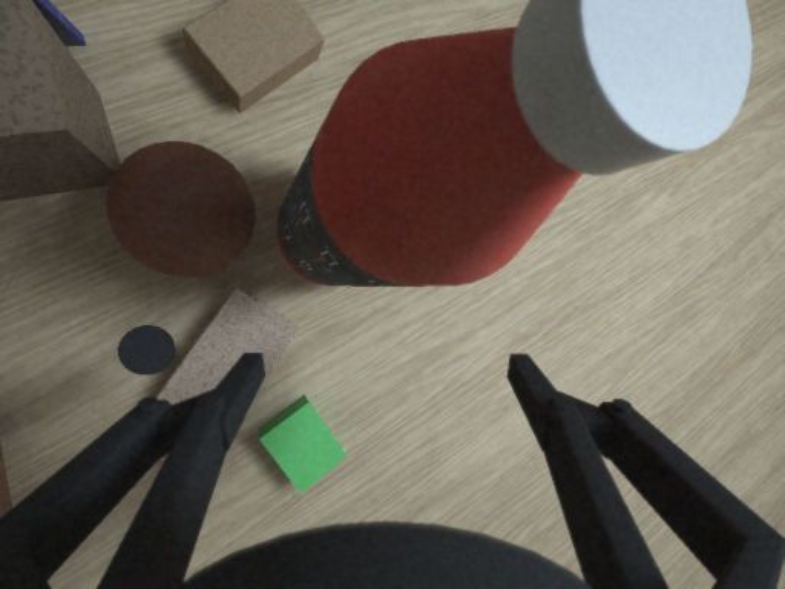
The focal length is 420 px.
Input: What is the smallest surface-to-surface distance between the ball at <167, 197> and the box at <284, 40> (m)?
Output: 0.034
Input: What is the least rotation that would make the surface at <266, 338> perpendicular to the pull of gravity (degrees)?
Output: 0
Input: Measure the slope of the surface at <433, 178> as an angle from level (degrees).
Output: 65
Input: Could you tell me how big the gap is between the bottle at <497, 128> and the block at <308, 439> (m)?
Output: 0.064
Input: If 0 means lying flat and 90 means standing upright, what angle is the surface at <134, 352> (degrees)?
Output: 0
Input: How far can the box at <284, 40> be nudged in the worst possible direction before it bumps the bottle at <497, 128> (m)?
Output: 0.047
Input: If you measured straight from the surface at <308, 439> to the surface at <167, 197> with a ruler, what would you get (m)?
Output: 0.138
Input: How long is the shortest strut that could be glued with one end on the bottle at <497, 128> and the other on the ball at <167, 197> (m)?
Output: 0.012
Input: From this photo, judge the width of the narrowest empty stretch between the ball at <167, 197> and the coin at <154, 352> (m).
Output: 0.034
